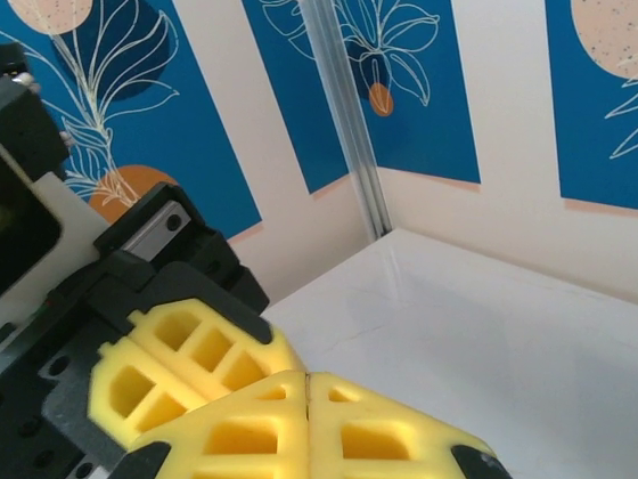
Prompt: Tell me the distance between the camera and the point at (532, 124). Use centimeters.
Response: approximately 56.2 centimeters

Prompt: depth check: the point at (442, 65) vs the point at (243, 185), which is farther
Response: the point at (243, 185)

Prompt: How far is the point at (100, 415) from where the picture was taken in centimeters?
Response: approximately 10.7 centimeters

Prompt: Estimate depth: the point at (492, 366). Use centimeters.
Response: approximately 53.8 centimeters

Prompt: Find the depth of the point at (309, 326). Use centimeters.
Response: approximately 70.4 centimeters

